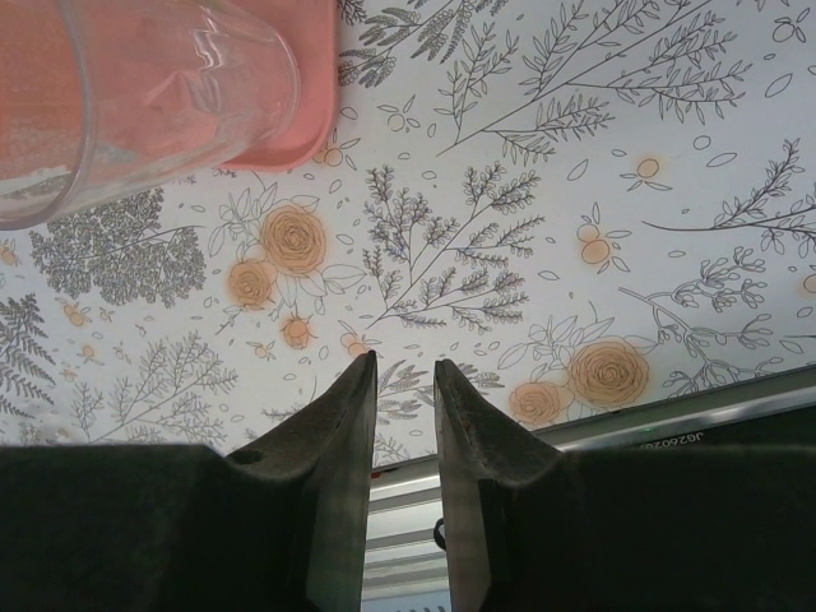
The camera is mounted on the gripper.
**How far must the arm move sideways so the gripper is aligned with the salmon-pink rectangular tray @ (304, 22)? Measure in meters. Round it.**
0.05 m to the left to line up with the salmon-pink rectangular tray @ (304, 22).

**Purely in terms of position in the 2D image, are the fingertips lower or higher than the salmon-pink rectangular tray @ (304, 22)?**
The fingertips are lower in the 2D image.

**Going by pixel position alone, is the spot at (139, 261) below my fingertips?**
No.

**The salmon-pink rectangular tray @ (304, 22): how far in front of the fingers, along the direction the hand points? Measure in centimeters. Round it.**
Estimated 16 cm.

